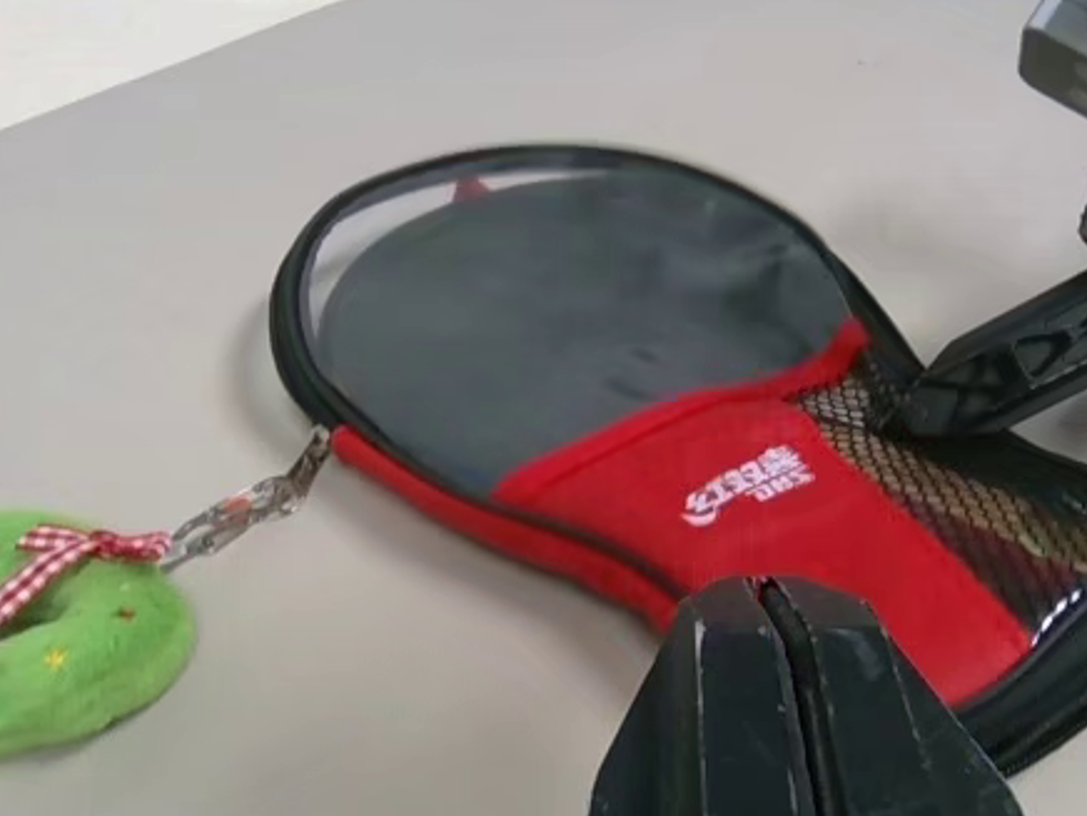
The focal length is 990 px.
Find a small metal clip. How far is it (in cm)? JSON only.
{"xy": [270, 497], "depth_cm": 26.3}
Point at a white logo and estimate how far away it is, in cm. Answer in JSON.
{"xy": [774, 472], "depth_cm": 24.7}
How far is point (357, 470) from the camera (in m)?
0.270
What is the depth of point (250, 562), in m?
0.249
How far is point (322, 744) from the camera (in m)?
0.212
